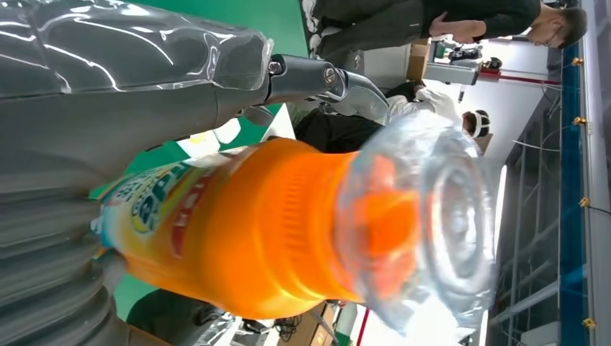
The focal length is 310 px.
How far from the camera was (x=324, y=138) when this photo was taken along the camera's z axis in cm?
91.8
